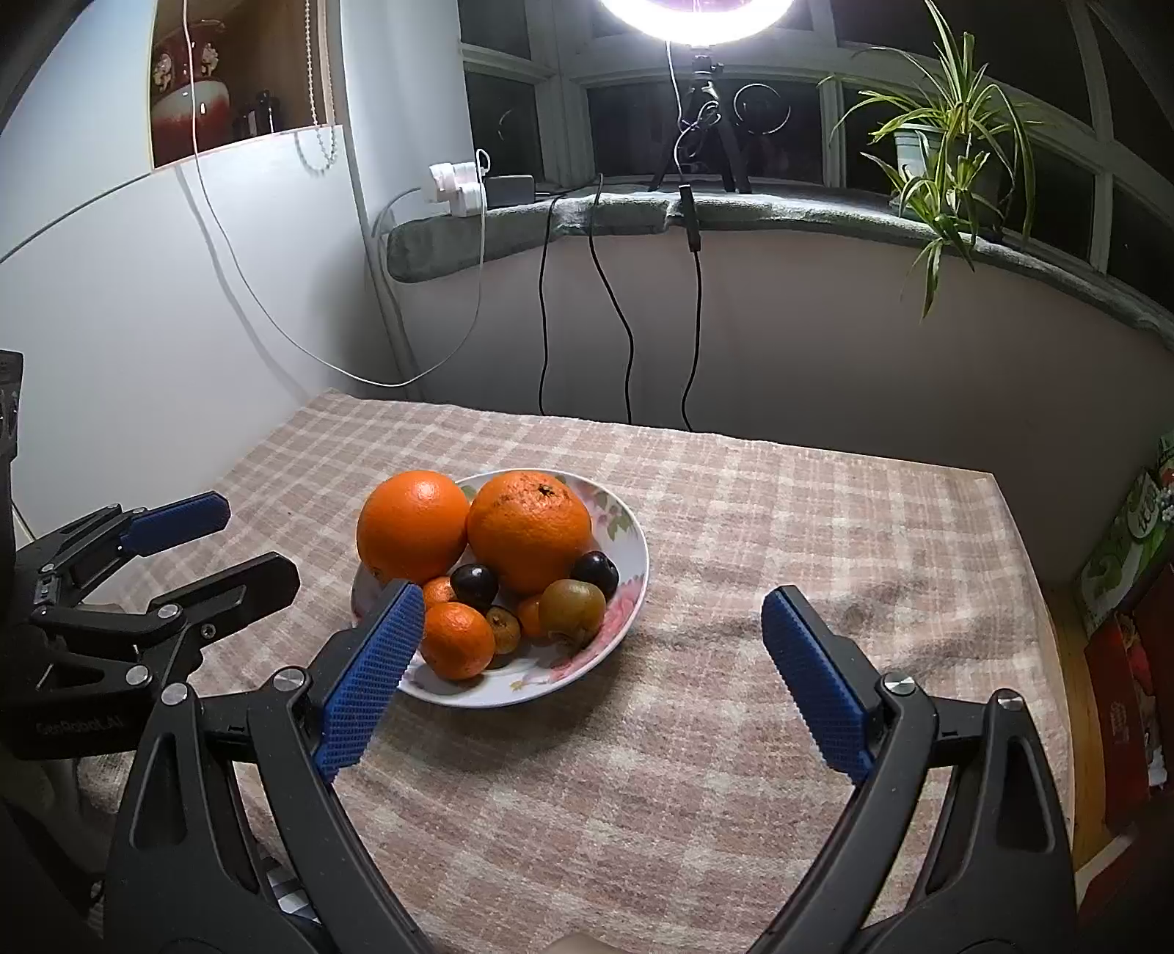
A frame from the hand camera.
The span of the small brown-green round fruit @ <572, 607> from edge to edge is 3 centimeters.
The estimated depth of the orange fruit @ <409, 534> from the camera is 22 centimeters.
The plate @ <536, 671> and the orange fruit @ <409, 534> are 10 centimeters apart.
